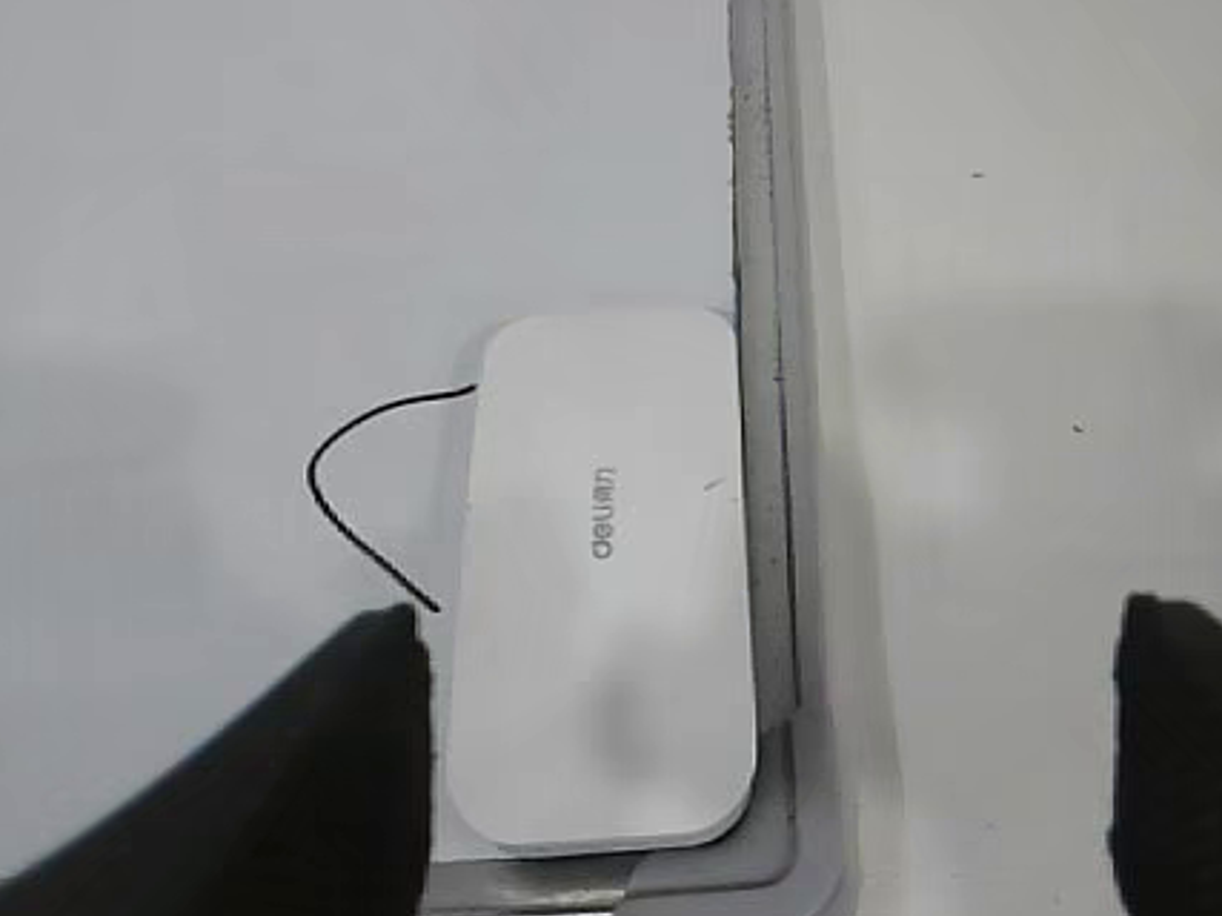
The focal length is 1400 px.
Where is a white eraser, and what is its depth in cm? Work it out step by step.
Location: (608, 579)
Opposite edges: (455, 589), (747, 576)
Apparent size = √((747 - 455)² + (589 - 576)²) = 292 px
True size ≈ 6.2 cm
Distance from the camera = focal length · true size / apparent size = 1400 · 6.2 / 292 = 29.7 cm
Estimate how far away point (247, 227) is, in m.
0.40
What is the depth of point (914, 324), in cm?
38.3
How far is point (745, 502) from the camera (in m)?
0.31
